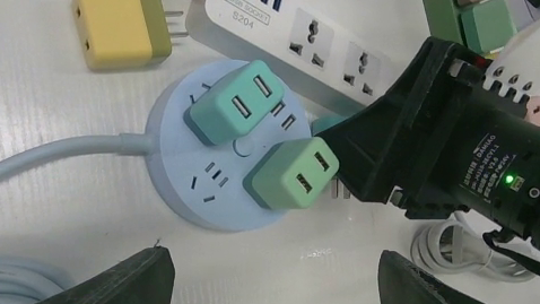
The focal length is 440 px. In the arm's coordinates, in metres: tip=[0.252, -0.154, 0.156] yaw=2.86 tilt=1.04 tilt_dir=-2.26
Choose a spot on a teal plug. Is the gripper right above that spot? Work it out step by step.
Teal plug: at (288, 180)
Spot straight below the gripper: (148, 237)
Error right in the image ≈ 0.054 m
Error up in the image ≈ 0.033 m
Image right, in the arm's axes = (cos(yaw), sin(yaw)) = (cos(2.86), sin(2.86)) = (-0.961, 0.278)
Image up, in the arm's axes = (-sin(yaw), cos(yaw)) = (-0.278, -0.961)
Move = error right * image right + error up * image up = 0.054 * (-0.961, 0.278) + 0.033 * (-0.278, -0.961) = (-0.061, -0.017) m
Target = tip + move = (0.252, -0.154) + (-0.061, -0.017) = (0.191, -0.171) m
Distance to move = sqrt((-0.061)^2 + (-0.017)^2) = 0.063 m
Lined up (within 0.02 m)? 0.063 >= 0.02, so no
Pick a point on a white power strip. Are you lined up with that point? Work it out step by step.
White power strip: at (241, 16)
Spot straight below the gripper: (148, 237)
Error right in the image ≈ 0.046 m
Error up in the image ≈ 0.138 m
Image right, in the arm's axes = (cos(yaw), sin(yaw)) = (cos(2.86), sin(2.86)) = (-0.961, 0.278)
Image up, in the arm's axes = (-sin(yaw), cos(yaw)) = (-0.278, -0.961)
Move = error right * image right + error up * image up = 0.046 * (-0.961, 0.278) + 0.138 * (-0.278, -0.961) = (-0.083, -0.120) m
Target = tip + move = (0.252, -0.154) + (-0.083, -0.120) = (0.169, -0.274) m
Distance to move = sqrt((-0.083)^2 + (-0.120)^2) = 0.146 m
Lined up (within 0.02 m)? 0.146 >= 0.02, so no
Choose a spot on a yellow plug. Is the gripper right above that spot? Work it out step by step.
Yellow plug: at (122, 28)
Spot straight below the gripper: (148, 237)
Error right in the image ≈ -0.024 m
Error up in the image ≈ 0.115 m
Image right, in the arm's axes = (cos(yaw), sin(yaw)) = (cos(2.86), sin(2.86)) = (-0.961, 0.278)
Image up, in the arm's axes = (-sin(yaw), cos(yaw)) = (-0.278, -0.961)
Move = error right * image right + error up * image up = -0.024 * (-0.961, 0.278) + 0.115 * (-0.278, -0.961) = (-0.009, -0.117) m
Target = tip + move = (0.252, -0.154) + (-0.009, -0.117) = (0.243, -0.271) m
Distance to move = sqrt((-0.009)^2 + (-0.117)^2) = 0.117 m
Lined up (within 0.02 m)? 0.117 >= 0.02, so no
